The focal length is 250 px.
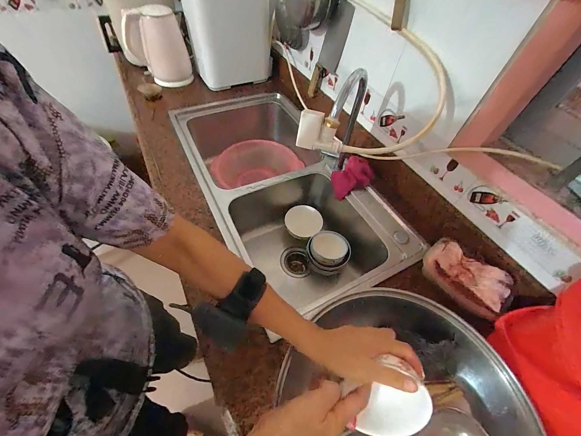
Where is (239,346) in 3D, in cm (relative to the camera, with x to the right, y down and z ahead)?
(-9.1, 22.7, 44.3)

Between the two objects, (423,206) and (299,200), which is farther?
(299,200)

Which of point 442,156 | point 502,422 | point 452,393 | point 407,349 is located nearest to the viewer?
point 407,349

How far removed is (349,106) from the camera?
76.1 centimetres

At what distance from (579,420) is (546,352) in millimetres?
79

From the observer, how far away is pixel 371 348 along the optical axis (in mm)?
310

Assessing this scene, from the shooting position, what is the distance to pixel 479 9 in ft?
2.459

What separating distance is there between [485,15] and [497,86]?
580mm

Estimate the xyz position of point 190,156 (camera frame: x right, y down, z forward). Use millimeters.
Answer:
(-281, -172, 704)

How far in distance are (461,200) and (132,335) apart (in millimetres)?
658

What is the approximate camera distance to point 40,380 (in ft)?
0.702

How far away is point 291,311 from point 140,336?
0.219 meters

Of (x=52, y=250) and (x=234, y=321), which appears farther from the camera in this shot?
(x=234, y=321)

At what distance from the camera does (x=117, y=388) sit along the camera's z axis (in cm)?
29.7

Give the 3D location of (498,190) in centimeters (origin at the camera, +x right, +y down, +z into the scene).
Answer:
(40.0, -5.3, 48.2)

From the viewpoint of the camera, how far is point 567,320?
347 mm

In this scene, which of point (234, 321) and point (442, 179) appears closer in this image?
point (234, 321)

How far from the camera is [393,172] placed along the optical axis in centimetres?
67.6

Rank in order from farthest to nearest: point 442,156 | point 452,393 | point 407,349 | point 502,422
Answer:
point 442,156 → point 452,393 → point 502,422 → point 407,349

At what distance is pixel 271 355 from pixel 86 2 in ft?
4.681

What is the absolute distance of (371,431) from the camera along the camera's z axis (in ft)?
1.088

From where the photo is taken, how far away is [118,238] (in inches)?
9.98

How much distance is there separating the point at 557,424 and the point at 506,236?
0.293 metres
